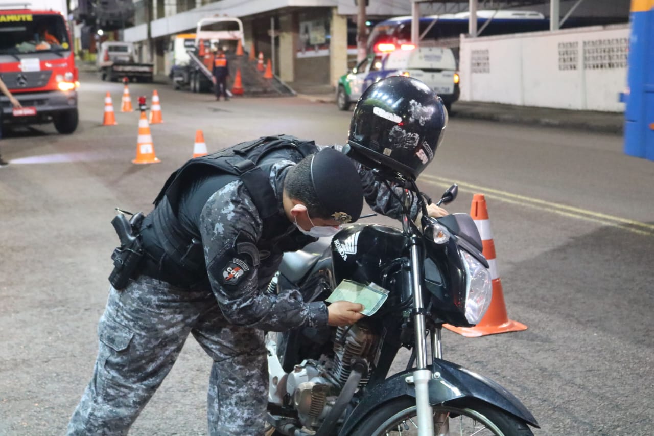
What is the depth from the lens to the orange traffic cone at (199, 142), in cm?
1043.8
